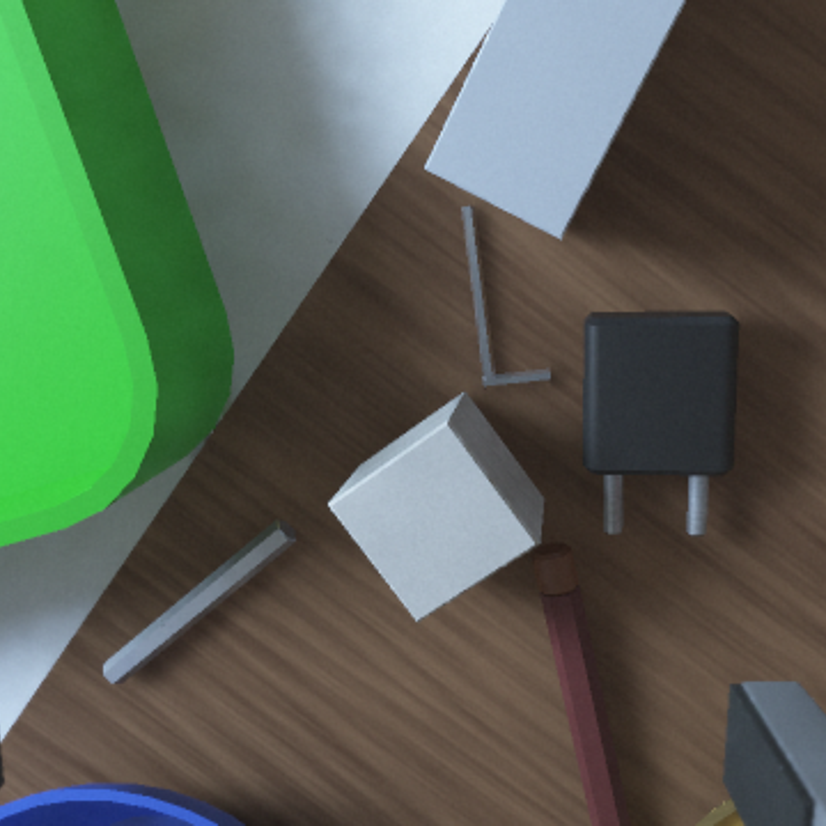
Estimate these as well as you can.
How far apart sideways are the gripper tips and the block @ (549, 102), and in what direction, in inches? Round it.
right 1
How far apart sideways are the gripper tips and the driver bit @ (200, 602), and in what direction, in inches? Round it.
left 2
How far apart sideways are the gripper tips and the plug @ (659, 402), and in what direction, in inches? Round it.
right 2
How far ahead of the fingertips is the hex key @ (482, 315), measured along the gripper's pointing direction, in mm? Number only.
118
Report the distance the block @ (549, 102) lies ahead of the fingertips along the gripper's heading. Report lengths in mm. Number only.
78
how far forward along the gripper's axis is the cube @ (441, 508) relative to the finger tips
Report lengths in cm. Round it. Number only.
9
